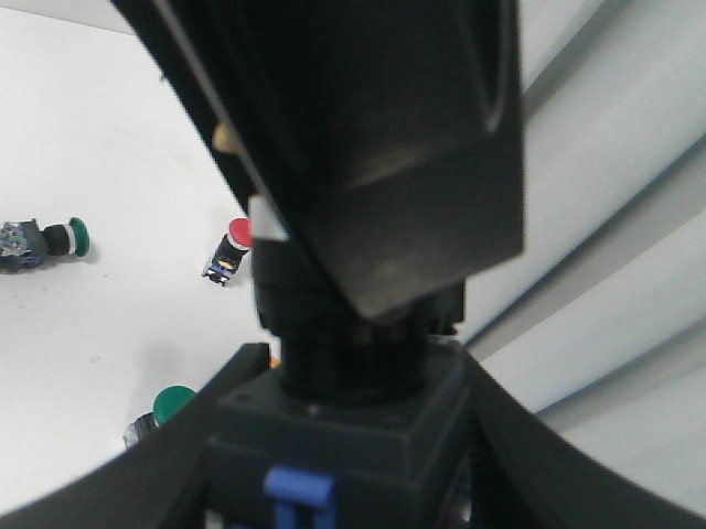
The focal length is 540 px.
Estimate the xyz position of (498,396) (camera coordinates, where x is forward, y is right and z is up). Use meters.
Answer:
(0.090, 0.025, -0.024)

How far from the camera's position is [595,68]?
1.405 ft

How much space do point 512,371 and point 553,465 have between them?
427 millimetres

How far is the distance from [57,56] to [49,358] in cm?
43.4

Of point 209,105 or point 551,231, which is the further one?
point 551,231

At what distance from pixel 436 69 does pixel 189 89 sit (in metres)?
0.058

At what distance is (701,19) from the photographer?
1.140 feet

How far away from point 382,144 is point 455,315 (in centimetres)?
4.6

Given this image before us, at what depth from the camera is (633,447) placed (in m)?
0.414

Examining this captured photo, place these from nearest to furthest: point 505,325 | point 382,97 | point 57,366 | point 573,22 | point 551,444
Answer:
point 382,97, point 551,444, point 573,22, point 57,366, point 505,325

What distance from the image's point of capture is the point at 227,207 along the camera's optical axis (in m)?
0.707

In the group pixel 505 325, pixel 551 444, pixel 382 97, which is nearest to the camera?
pixel 382 97

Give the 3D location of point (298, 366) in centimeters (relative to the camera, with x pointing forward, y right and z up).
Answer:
(8.0, -0.8, -1.7)

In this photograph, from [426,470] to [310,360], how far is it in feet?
0.072

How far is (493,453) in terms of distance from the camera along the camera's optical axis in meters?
0.075

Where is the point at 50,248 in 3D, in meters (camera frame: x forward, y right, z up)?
(0.494, -0.270, 0.003)

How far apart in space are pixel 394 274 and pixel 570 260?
1.433ft

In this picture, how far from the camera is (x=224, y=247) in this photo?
59.2 centimetres

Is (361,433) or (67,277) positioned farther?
(67,277)

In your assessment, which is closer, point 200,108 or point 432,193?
point 432,193

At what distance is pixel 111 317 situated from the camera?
513 mm

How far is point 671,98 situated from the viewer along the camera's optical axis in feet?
1.204

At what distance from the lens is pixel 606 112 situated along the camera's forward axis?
1.292 feet
